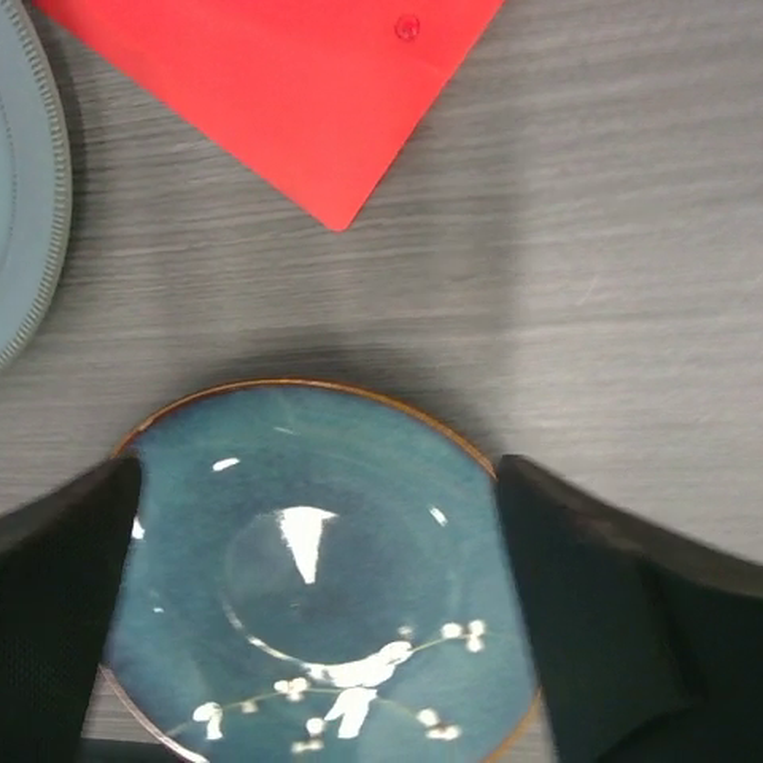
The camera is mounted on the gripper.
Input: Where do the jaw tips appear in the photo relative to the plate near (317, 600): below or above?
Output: above
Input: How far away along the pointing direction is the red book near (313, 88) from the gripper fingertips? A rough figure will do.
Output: 150mm
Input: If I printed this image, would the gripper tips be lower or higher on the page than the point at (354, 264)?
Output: lower
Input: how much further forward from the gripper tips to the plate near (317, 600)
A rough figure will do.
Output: 29mm
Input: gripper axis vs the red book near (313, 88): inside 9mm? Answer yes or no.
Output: no
